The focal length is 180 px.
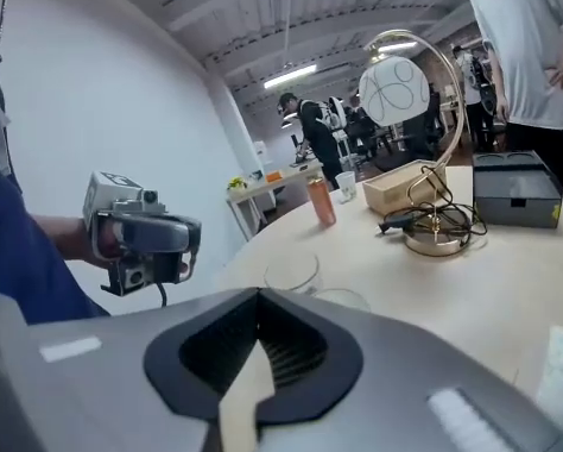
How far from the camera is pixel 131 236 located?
0.130 m

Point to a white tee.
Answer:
[522, 32]

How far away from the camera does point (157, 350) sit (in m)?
0.045

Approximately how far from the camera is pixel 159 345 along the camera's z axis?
0.048m

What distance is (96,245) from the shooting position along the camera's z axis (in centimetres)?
14.1

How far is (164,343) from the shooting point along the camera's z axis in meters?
0.049

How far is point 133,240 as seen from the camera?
0.429 feet
